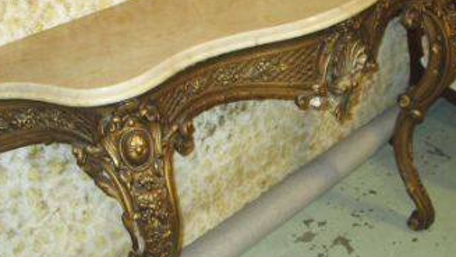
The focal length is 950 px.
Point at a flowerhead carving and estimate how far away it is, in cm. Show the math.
Pixel: (343, 70)
Edge pixels: (335, 116), (353, 23)
Apparent size = √((353 - 335)² + (116 - 23)²) = 95 px
Actual size ≈ 26.3 cm
Depth = focal length × actual size / apparent size = 950 × 26.3 / 95 = 263.0 cm
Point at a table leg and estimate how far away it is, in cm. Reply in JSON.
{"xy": [147, 222], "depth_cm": 234.4}
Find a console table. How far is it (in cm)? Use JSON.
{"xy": [204, 67], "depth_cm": 238.7}
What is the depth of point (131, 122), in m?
2.253
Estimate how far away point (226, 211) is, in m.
3.482
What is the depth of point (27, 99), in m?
2.294
